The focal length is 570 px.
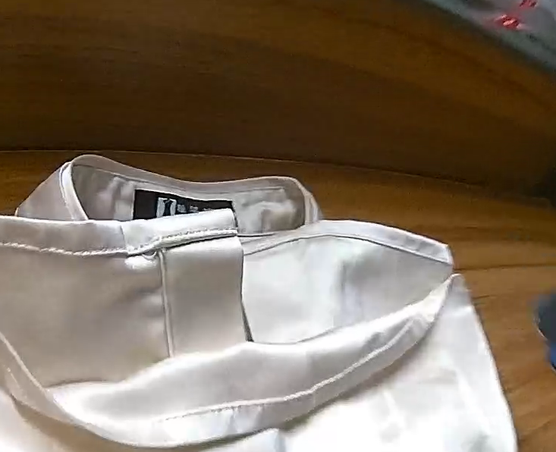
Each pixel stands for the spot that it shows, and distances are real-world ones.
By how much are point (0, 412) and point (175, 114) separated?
0.643 ft

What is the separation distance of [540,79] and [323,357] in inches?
12.52

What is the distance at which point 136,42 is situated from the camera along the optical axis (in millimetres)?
261

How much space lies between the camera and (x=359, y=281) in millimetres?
270

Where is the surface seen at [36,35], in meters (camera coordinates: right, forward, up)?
(-0.106, 0.233, 0.092)

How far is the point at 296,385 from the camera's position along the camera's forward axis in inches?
8.00

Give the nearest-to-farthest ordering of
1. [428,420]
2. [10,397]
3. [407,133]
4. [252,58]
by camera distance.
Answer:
[10,397]
[428,420]
[252,58]
[407,133]

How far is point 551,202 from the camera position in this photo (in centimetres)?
54.7

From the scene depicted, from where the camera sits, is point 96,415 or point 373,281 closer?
point 96,415

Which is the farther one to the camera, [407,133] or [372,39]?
[407,133]

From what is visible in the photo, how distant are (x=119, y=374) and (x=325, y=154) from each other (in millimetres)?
235

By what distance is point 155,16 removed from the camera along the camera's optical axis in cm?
25.5

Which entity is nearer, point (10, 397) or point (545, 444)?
point (10, 397)

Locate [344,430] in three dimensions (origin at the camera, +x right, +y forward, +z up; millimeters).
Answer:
(27, 208, -78)

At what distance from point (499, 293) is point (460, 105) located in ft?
0.45

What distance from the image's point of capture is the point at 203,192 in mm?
291

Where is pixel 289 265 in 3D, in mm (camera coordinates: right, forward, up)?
(5, 260, -18)

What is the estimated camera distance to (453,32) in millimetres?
338

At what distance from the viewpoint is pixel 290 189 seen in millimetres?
307

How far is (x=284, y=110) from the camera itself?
33.4 cm

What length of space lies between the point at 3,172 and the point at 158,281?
0.12 meters

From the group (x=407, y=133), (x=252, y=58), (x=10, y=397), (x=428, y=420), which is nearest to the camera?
(x=10, y=397)

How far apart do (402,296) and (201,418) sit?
0.14 meters
